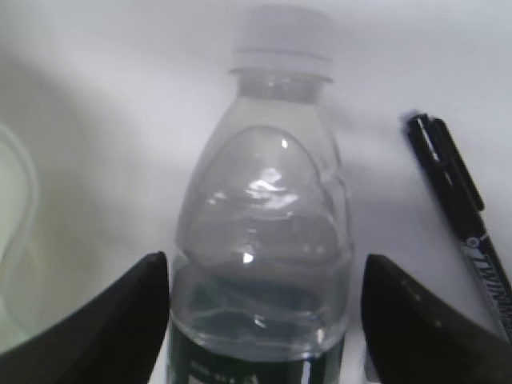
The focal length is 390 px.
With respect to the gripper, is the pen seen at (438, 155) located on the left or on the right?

right

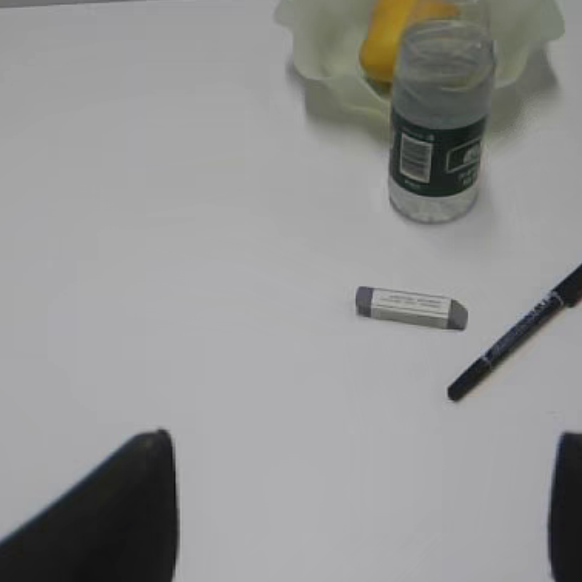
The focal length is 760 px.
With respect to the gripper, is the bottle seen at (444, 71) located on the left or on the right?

right

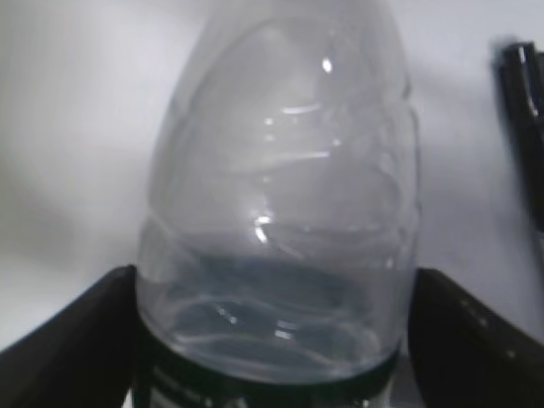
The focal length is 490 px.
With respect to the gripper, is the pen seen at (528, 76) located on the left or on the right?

right

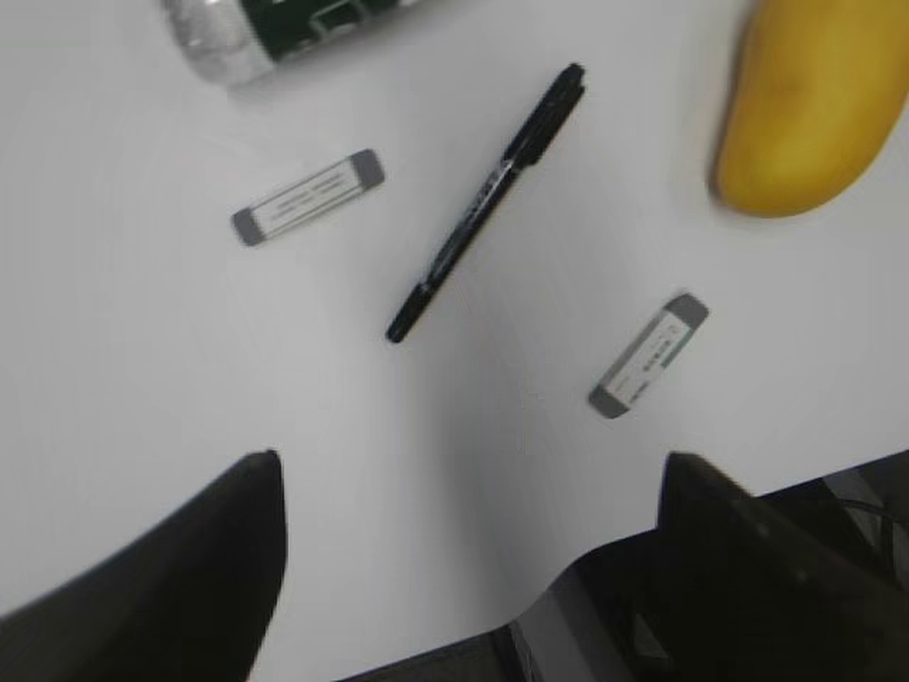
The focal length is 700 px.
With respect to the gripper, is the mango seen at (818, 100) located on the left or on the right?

right

